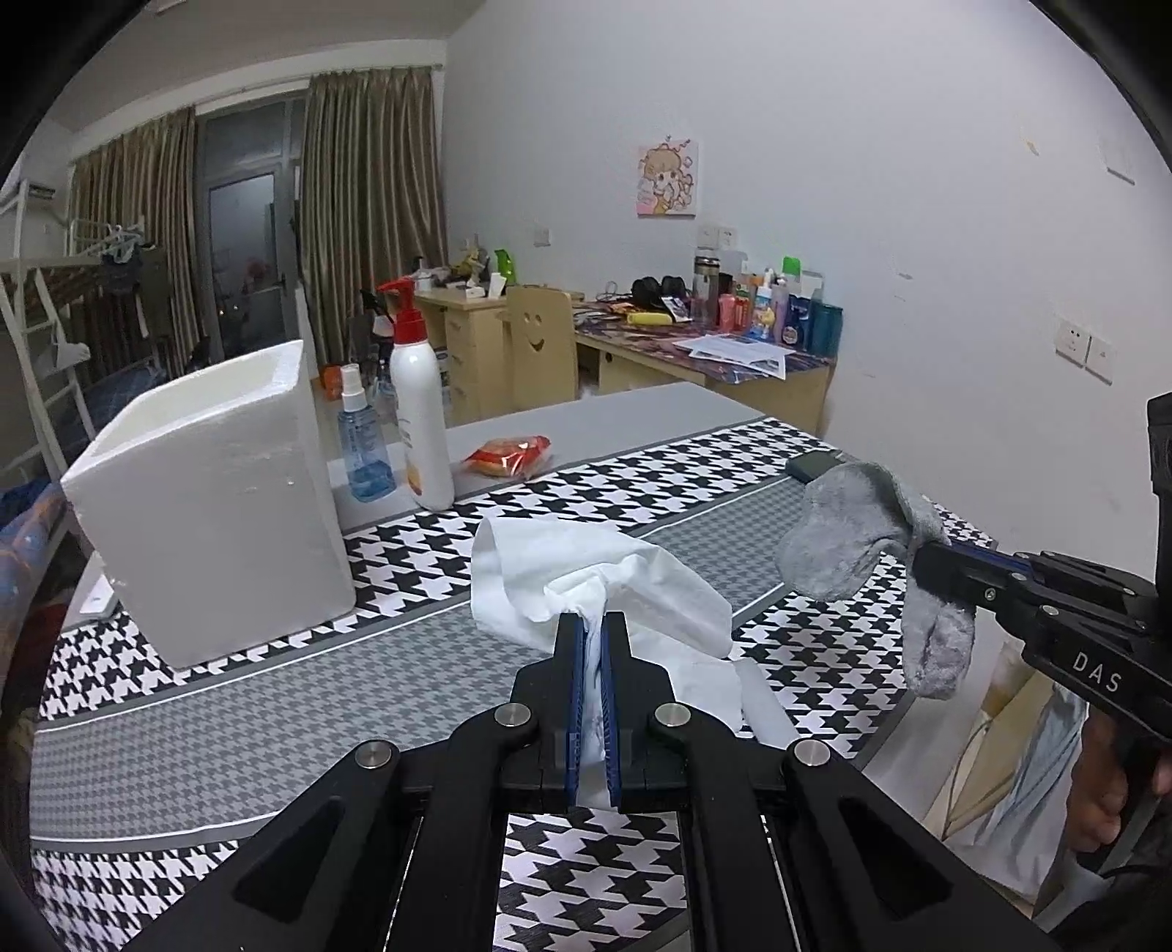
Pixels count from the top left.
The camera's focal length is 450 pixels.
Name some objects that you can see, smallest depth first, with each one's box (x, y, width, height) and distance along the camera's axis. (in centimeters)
1. blue spray bottle: [338, 364, 57, 138], 39.1 cm
2. red snack package: [464, 436, 86, 42], 43.0 cm
3. black smartphone: [786, 450, 57, 34], 44.9 cm
4. wooden desk: [575, 321, 258, 113], 99.2 cm
5. wooden chair: [506, 286, 72, 125], 119.9 cm
6. cartoon picture: [637, 137, 61, 79], 126.7 cm
7. wooden desk: [415, 290, 98, 135], 172.3 cm

